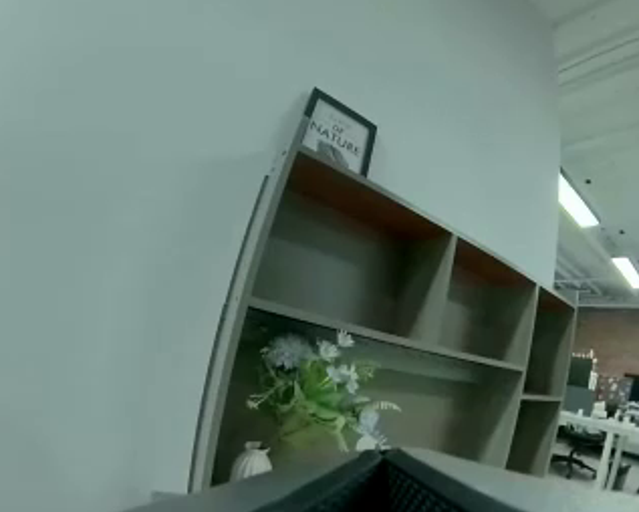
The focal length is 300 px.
how about point (x=367, y=301), is it farther than 25 cm from the camera
=> yes
For the log: distance between point (x=579, y=95) and point (x=418, y=75)? No need to be exact.
=> 172 cm
Next: point (x=367, y=248) or point (x=579, y=95), which is closer to the camera?
=> point (x=367, y=248)
